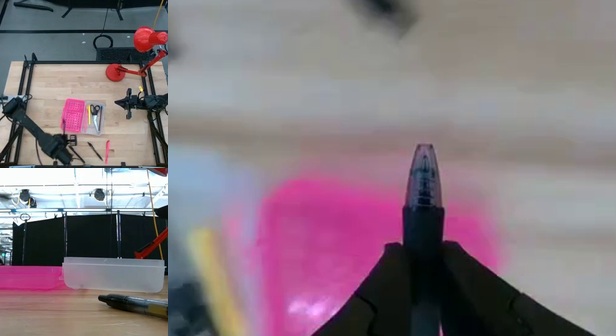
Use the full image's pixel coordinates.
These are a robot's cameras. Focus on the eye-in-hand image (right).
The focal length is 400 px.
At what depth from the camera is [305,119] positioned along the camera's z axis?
20.8 cm

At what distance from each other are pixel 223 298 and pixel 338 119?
19.0 centimetres

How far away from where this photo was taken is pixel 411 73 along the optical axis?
0.19 m

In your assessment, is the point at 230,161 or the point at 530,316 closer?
the point at 530,316

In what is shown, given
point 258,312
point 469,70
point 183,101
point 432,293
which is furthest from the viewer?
point 258,312

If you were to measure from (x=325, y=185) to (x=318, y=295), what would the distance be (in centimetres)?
9.8

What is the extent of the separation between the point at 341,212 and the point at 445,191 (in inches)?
2.47

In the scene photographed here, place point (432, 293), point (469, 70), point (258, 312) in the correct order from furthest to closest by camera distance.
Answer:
point (258, 312) → point (469, 70) → point (432, 293)

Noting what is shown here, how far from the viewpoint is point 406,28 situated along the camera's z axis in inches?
6.94

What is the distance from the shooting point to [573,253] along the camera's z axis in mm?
230

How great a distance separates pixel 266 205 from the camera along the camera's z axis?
24.1 centimetres

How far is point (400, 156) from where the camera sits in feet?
0.69

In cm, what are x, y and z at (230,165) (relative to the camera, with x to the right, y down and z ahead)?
(-9.5, -0.2, 23.0)

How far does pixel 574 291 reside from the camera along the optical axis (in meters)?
0.25

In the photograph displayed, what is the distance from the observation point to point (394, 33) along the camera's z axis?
17.8 cm

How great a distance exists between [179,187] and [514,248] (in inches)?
8.22

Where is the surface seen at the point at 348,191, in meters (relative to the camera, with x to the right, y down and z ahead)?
(-0.025, 0.014, 0.227)

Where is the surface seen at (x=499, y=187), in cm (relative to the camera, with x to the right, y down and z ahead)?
(5.8, 1.1, 21.4)

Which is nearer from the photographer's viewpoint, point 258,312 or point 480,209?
point 480,209

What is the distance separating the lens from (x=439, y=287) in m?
0.09

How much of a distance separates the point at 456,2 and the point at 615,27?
6.5 centimetres

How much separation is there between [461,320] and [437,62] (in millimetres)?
131

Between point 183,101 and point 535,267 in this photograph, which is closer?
point 183,101
